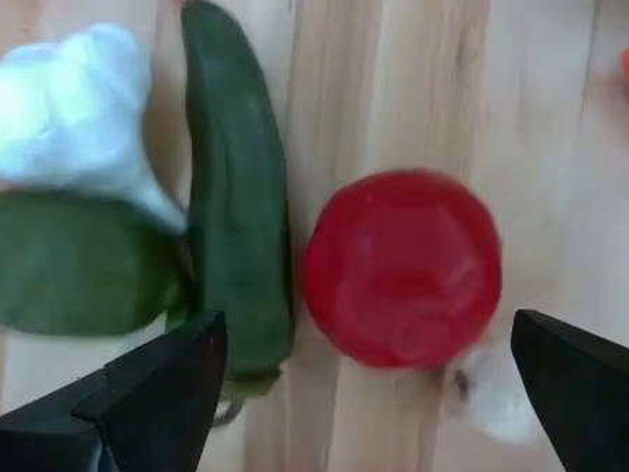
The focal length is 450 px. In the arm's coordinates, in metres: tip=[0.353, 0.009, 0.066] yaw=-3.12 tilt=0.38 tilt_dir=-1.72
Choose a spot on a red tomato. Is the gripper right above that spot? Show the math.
Red tomato: at (401, 268)
Spot straight below the gripper: (359, 323)
Gap right in the image ≈ 0.011 m
Gap up in the image ≈ 0.016 m
Image right, in the arm's axes = (cos(yaw), sin(yaw)) = (cos(-3.12), sin(-3.12)) = (-1.000, -0.022)
Image up, in the arm's axes = (-sin(yaw), cos(yaw)) = (0.022, -1.000)
Move = gap right × image right + gap up × image up = 0.011 × (-1.000, -0.022) + 0.016 × (0.022, -1.000) = (-0.011, -0.016) m
New position = tip + move = (0.353, 0.009) + (-0.011, -0.016) = (0.342, -0.007) m
Distance to move = √((-0.011)² + (-0.016)²) = 0.019 m
Lined up (within 0.02 m)? 0.019 < 0.02, so yes
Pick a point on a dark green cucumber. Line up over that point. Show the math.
Dark green cucumber: at (238, 195)
Spot straight below the gripper: (359, 323)
Gap right in the image ≈ -0.037 m
Gap up in the image ≈ 0.040 m
Image right, in the arm's axes = (cos(yaw), sin(yaw)) = (cos(-3.12), sin(-3.12)) = (-1.000, -0.022)
Image up, in the arm's axes = (-sin(yaw), cos(yaw)) = (0.022, -1.000)
Move = gap right × image right + gap up × image up = -0.037 × (-1.000, -0.022) + 0.040 × (0.022, -1.000) = (0.038, -0.039) m
New position = tip + move = (0.353, 0.009) + (0.038, -0.039) = (0.391, -0.030) m
Distance to move = √(0.038² + (-0.039)²) = 0.054 m
Lined up to begin with (within 0.02 m)? 0.054 ≥ 0.02, so no
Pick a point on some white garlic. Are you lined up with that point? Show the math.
White garlic: at (67, 103)
Spot straight below the gripper: (359, 323)
Gap right in the image ≈ -0.083 m
Gap up in the image ≈ 0.063 m
Image right, in the arm's axes = (cos(yaw), sin(yaw)) = (cos(-3.12), sin(-3.12)) = (-1.000, -0.022)
Image up, in the arm's axes = (-sin(yaw), cos(yaw)) = (0.022, -1.000)
Move = gap right × image right + gap up × image up = -0.083 × (-1.000, -0.022) + 0.063 × (0.022, -1.000) = (0.084, -0.061) m
New position = tip + move = (0.353, 0.009) + (0.084, -0.061) = (0.437, -0.052) m
Distance to move = √(0.084² + (-0.061)²) = 0.104 m
Lined up (within 0.02 m)? 0.104 ≥ 0.02, so no
